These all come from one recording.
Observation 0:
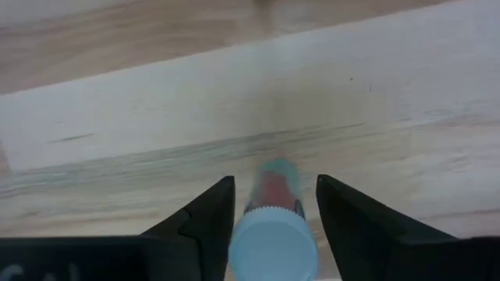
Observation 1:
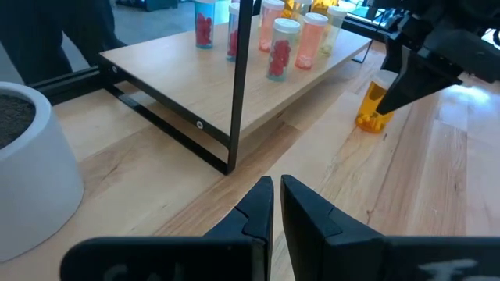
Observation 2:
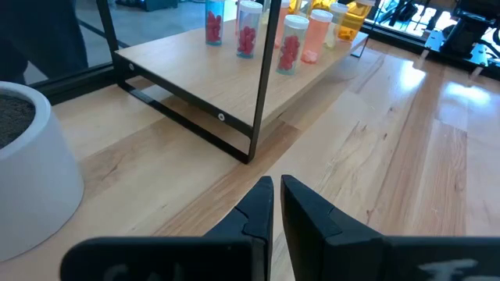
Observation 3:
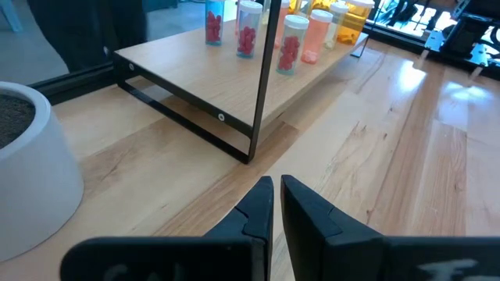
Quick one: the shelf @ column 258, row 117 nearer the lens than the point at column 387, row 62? Yep.
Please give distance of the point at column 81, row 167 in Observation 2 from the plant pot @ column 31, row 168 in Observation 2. About 7.6 cm.
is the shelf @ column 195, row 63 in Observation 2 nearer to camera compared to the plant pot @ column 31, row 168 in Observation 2 Nope.
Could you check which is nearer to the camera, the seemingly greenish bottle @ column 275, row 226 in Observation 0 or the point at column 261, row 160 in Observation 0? The seemingly greenish bottle @ column 275, row 226 in Observation 0, it seems.
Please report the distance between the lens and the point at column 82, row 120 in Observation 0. About 13.6 cm from the camera.
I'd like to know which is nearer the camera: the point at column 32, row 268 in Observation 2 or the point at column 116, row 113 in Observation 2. The point at column 32, row 268 in Observation 2, it seems.
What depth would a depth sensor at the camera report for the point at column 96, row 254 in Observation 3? Around 3.6 cm.
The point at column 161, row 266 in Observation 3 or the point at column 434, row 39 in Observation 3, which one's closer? Should be the point at column 161, row 266 in Observation 3.
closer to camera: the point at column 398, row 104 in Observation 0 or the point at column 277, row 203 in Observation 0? Should be the point at column 277, row 203 in Observation 0.
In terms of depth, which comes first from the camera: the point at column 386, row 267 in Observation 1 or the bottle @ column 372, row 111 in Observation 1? Should be the point at column 386, row 267 in Observation 1.
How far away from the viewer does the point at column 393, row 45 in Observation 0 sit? It's 10.9 cm away.
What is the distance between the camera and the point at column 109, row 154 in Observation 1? Estimated at 22.4 cm.
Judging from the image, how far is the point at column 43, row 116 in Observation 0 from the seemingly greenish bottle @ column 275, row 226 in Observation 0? Looks like 14.6 cm.
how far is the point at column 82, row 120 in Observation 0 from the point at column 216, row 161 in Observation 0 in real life Roughly 7.6 cm.
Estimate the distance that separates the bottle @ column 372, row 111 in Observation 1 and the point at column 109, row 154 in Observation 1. 28.9 cm or so.
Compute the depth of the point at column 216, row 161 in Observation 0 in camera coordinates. 13.2 cm, roughly.
